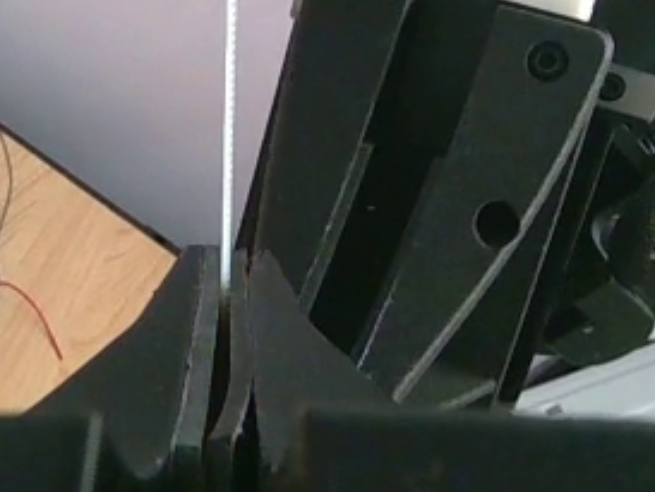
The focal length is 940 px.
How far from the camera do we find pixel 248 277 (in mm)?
126

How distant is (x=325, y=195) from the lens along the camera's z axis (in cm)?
18.0

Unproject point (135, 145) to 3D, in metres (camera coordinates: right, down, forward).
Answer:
(-0.158, -0.083, 0.759)

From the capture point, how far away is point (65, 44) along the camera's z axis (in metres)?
0.706

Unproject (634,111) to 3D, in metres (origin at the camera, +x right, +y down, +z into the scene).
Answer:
(0.063, -0.028, 0.199)

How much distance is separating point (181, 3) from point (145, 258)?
0.193 meters

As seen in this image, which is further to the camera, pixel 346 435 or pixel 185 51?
pixel 185 51

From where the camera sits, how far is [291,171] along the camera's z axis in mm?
181

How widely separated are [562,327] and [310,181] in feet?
0.516

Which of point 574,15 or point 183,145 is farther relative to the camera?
point 183,145

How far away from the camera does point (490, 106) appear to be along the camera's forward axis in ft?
0.593

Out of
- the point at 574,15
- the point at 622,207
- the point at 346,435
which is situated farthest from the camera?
the point at 622,207

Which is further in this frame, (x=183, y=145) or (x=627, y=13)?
(x=183, y=145)

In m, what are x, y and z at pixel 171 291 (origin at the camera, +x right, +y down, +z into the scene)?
(-0.020, 0.006, 0.118)

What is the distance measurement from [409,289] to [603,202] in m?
0.137

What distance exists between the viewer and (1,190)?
0.630m

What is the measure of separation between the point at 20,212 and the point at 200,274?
21.40 inches

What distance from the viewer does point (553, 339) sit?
0.315m

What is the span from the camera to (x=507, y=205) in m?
0.179

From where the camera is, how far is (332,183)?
0.591 ft

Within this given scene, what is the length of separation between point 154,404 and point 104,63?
26.43 inches

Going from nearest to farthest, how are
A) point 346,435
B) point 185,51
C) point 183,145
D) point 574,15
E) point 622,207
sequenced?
point 346,435 < point 574,15 < point 622,207 < point 185,51 < point 183,145

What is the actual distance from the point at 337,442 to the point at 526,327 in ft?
0.593
